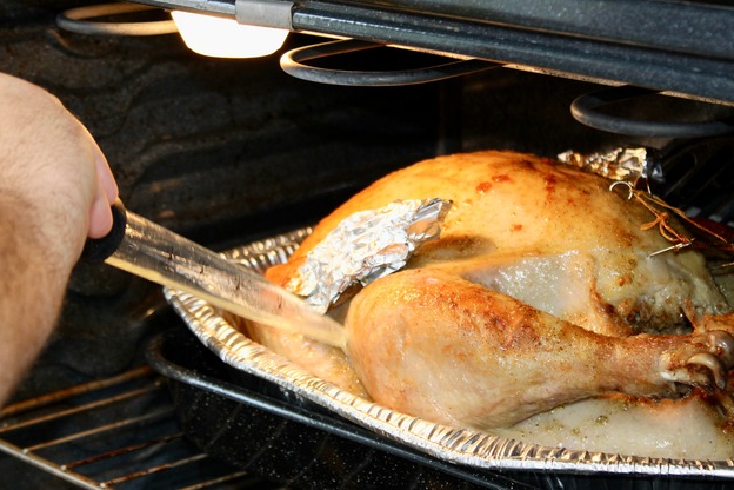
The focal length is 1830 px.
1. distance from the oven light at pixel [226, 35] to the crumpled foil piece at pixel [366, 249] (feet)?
0.6 feet.
